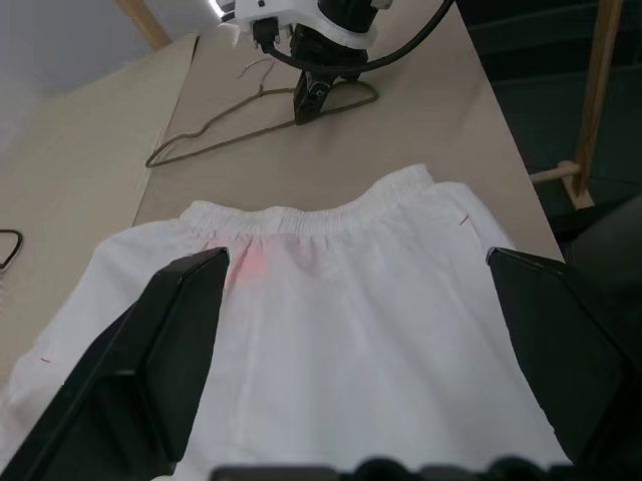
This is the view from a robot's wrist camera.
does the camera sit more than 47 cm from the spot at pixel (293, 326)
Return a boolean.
False
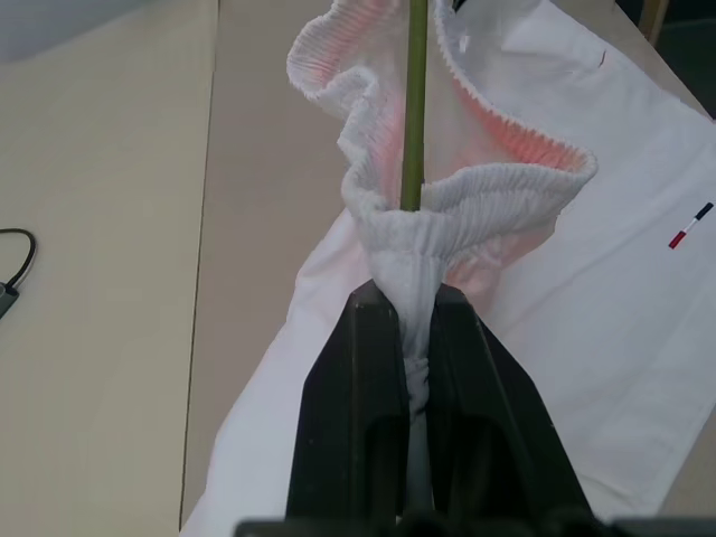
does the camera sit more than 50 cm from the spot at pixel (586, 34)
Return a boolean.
False
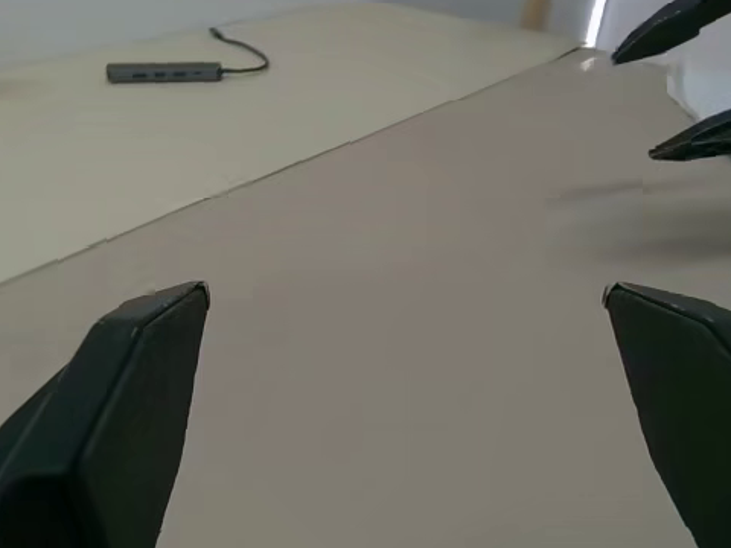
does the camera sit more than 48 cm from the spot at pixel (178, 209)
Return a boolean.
False
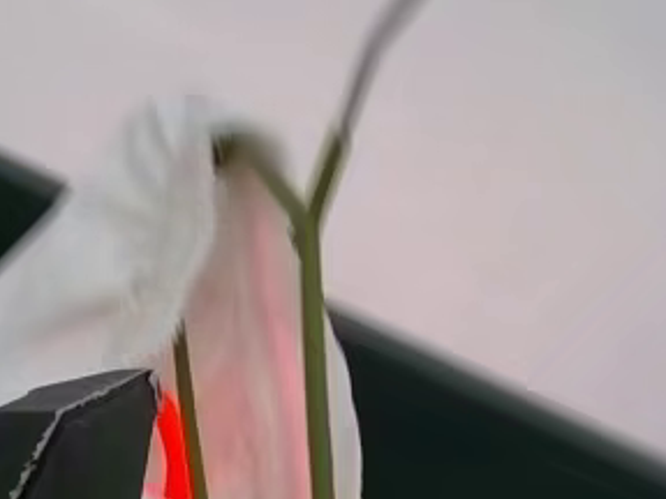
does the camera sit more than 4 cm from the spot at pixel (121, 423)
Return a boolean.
True
